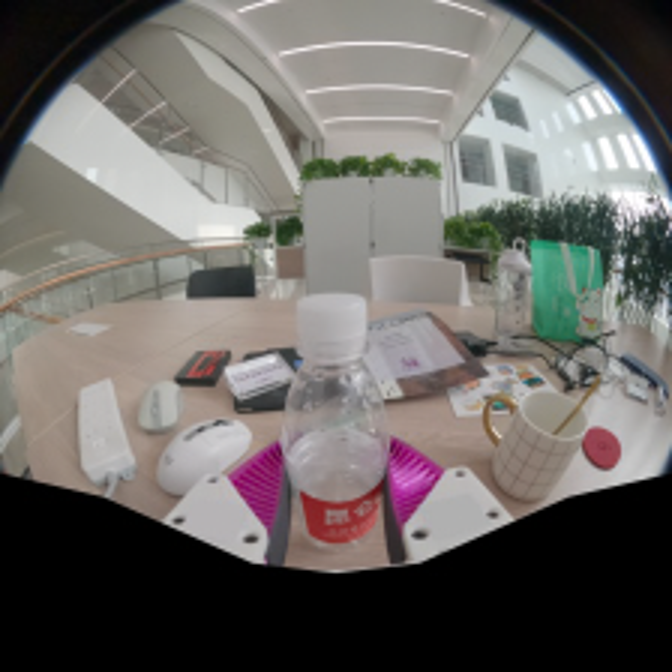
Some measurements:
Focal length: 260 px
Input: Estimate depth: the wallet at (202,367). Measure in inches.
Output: 15.7 inches
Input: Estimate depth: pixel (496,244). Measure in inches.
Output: 102.1 inches
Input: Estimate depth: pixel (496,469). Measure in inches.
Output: 7.3 inches
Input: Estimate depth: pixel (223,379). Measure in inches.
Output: 15.4 inches
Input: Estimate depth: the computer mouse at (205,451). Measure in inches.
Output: 8.1 inches
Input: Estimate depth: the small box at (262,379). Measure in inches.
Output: 14.1 inches
